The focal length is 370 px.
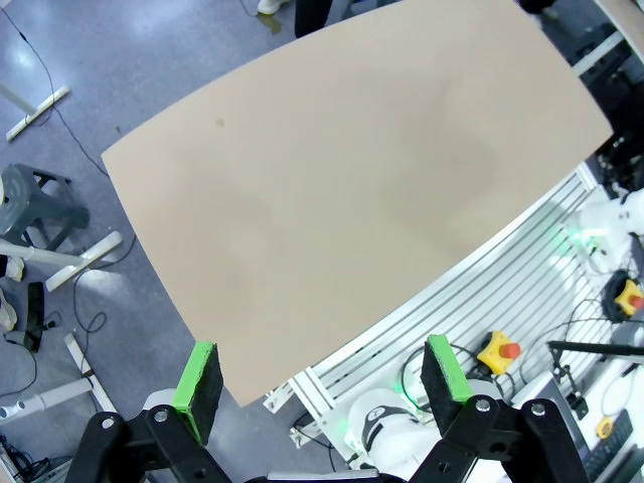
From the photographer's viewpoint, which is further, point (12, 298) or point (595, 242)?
point (12, 298)

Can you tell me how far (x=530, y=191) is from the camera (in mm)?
722

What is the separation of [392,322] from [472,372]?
234 millimetres

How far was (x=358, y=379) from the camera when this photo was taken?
78.1cm

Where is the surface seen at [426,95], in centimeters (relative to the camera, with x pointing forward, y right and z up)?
(73.5, 23.1, 33.6)

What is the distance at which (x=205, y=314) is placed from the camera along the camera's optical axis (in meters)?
0.642

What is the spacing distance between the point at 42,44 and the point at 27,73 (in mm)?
237

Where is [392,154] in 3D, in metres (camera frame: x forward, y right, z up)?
(0.708, 0.144, 0.187)

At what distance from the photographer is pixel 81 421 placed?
1.380 m

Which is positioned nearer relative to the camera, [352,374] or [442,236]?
[442,236]

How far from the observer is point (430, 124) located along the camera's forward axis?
2.379ft

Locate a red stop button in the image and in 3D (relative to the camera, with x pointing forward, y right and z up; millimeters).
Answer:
[504,351], at (725, 411, -233)

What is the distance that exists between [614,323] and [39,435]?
2.585m

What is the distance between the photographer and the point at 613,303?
83.0 centimetres

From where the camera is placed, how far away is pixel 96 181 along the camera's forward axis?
1543 millimetres

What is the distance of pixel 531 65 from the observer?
780 millimetres

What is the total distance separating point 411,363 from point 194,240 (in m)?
0.536

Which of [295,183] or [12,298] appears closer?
[295,183]
